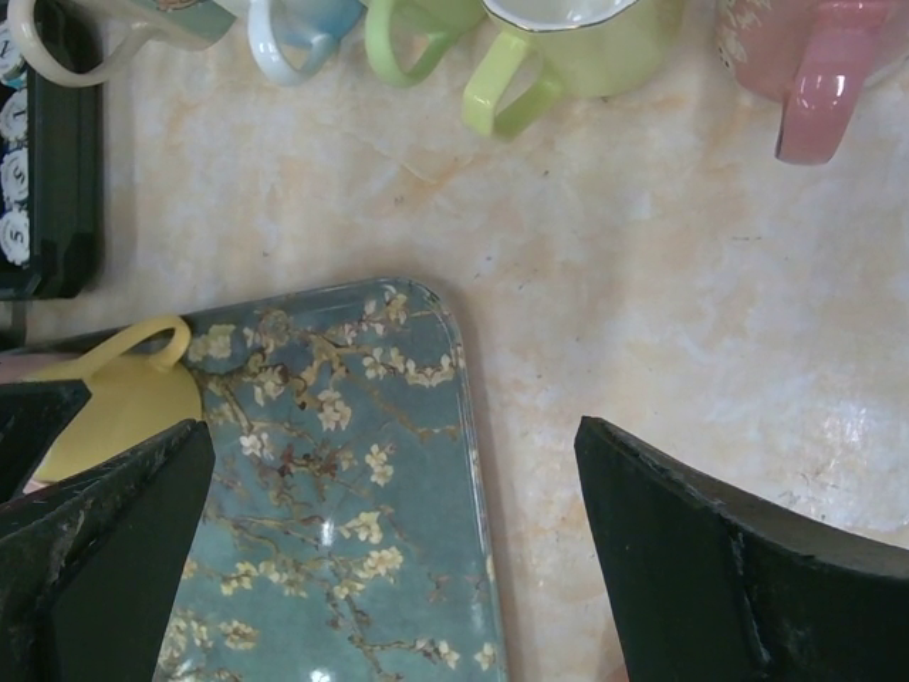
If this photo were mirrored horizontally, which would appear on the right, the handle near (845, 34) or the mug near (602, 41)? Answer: The mug.
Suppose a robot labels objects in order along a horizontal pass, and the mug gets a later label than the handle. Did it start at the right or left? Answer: Right.
